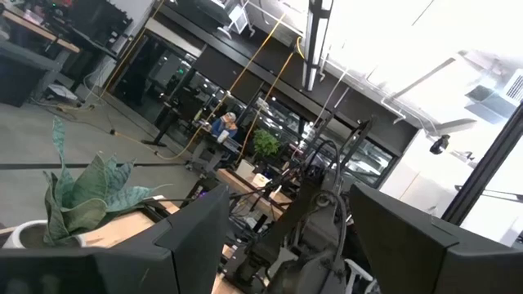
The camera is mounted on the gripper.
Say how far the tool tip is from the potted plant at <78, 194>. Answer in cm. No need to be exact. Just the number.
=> 40
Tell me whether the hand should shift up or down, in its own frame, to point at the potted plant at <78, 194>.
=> down
